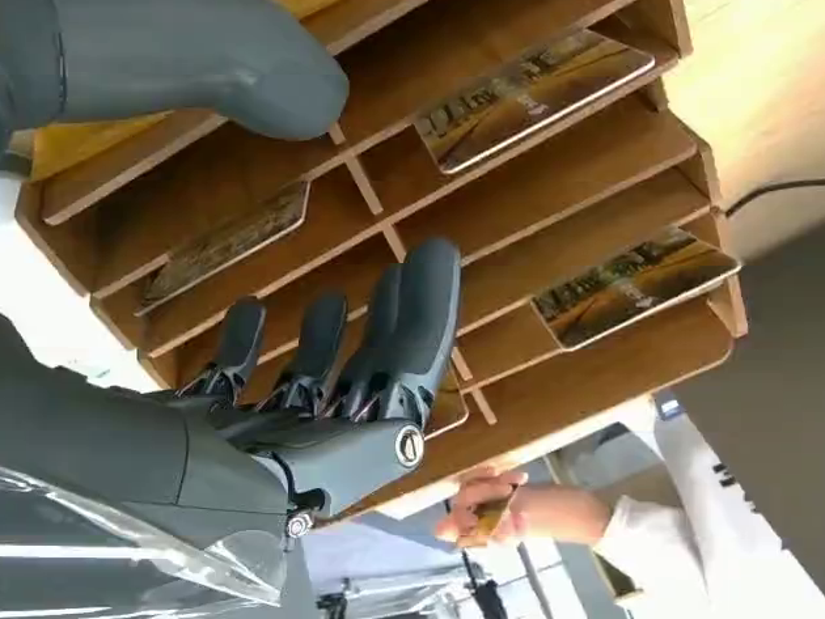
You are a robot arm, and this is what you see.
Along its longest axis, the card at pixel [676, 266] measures 55 millimetres.
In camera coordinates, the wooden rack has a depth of 186 millimetres.
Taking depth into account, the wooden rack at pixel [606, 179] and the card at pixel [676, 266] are 35 millimetres apart.
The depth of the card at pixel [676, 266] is 178 millimetres.
